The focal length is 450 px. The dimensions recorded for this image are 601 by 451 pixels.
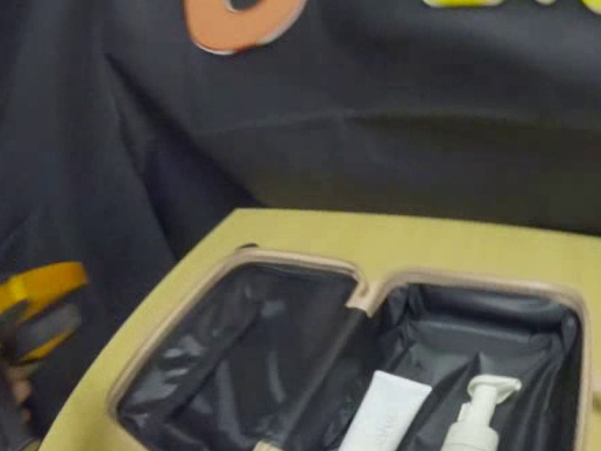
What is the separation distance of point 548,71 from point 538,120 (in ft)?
0.263

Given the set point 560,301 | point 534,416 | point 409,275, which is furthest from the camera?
point 409,275

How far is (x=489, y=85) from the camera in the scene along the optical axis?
511 mm

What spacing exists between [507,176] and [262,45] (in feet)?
1.614

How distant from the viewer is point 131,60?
95.8cm

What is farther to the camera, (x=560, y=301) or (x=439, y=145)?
(x=439, y=145)

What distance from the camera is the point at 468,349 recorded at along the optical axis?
0.404 m

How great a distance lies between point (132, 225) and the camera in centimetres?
114.1

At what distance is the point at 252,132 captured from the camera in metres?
0.841

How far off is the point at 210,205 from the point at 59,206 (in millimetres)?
408

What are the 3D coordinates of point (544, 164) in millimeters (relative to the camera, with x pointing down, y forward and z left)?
(-109, 521, -324)

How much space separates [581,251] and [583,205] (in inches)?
3.08

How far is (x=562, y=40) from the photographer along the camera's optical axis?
414 millimetres

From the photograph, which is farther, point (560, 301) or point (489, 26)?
point (489, 26)

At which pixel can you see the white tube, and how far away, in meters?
[372, 448], 0.330 meters

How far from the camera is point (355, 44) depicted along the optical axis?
61.0 centimetres

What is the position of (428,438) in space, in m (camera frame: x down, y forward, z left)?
(0.217, 0.334, -0.109)

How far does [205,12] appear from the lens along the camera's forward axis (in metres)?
0.749

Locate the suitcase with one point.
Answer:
(245, 361)
